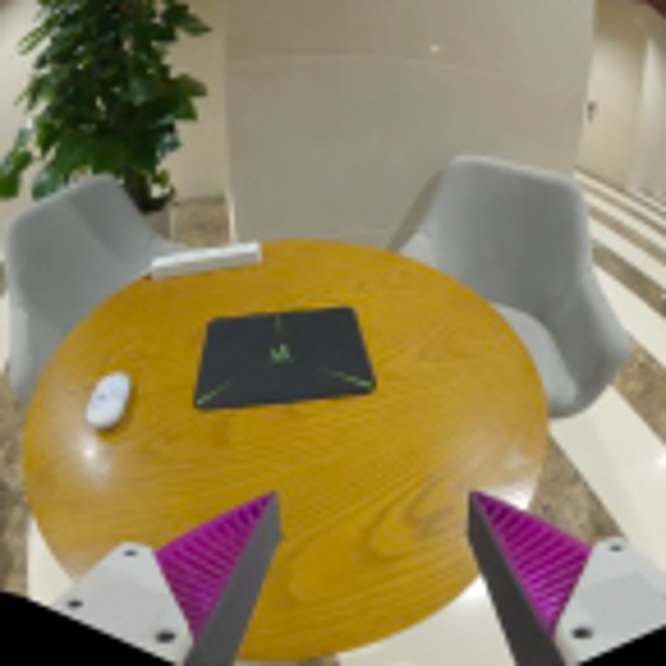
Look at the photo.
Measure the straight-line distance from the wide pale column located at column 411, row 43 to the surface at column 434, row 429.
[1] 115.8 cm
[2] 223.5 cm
1
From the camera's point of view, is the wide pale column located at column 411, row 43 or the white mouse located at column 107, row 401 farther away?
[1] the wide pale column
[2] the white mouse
1
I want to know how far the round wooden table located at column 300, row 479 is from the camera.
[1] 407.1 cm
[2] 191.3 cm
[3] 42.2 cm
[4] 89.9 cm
3
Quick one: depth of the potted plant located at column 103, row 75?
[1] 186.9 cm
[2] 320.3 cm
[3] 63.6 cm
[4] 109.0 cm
4
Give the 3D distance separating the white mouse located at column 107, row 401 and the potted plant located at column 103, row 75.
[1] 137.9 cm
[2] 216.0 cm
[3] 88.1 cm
1
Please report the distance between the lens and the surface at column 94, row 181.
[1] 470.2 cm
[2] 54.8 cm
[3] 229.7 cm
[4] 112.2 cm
4
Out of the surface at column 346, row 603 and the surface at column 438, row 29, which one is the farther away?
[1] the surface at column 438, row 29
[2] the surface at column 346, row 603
1
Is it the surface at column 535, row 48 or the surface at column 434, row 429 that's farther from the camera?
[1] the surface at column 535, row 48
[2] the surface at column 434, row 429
1
